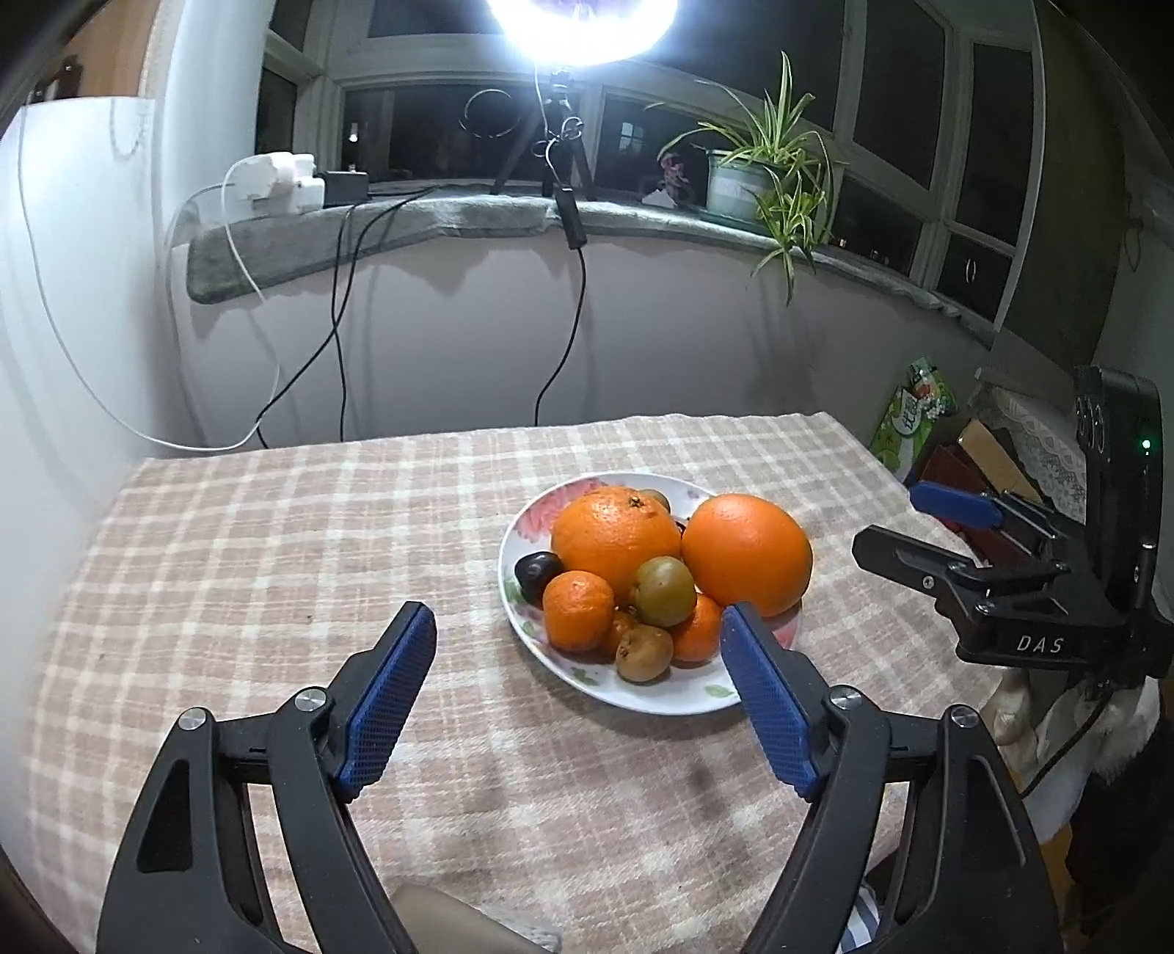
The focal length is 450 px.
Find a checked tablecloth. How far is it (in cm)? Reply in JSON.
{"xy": [294, 551], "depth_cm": 26.0}
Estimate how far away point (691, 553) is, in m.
0.23
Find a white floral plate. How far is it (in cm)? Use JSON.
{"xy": [661, 694], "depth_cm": 19.4}
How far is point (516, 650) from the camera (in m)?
0.23
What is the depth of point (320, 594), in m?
0.24
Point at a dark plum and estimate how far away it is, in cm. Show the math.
Position in the image: (536, 573)
Edge pixels: (522, 595), (549, 551)
Span in pixels = sqrt((549 - 522)^2 + (595 - 551)^2) = 52 px
Real span: about 2.6 cm
Distance = focal length * real span / span in pixels = 450 * 2.6 / 52 = 22.5 cm
